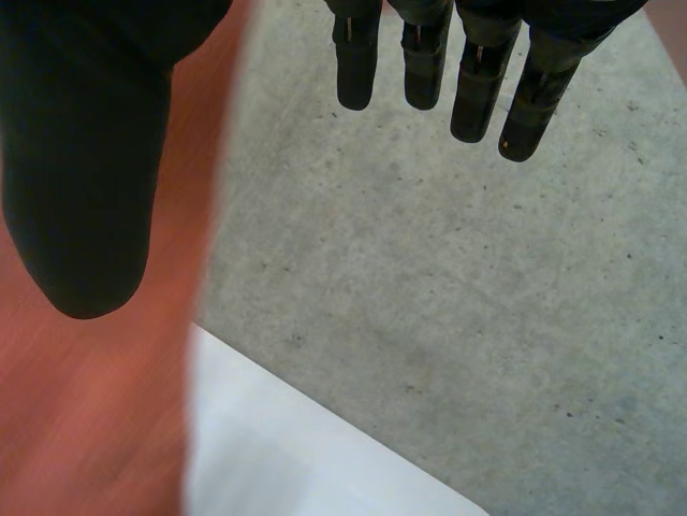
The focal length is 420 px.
**Question:** what is distance of the spot at (537, 232) to the camera
**Answer:** 647 millimetres

**Question:** what is distance of the spot at (513, 444) to the camera
**Answer:** 676 millimetres

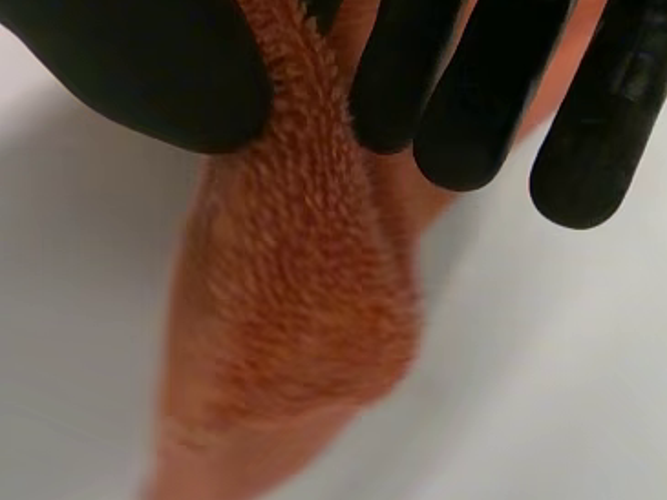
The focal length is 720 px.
**Question:** what is distance of the spot at (497, 300) to the camera
**Answer:** 201 millimetres

**Question:** what is distance of the spot at (48, 365) to the camera
**Answer:** 158 millimetres

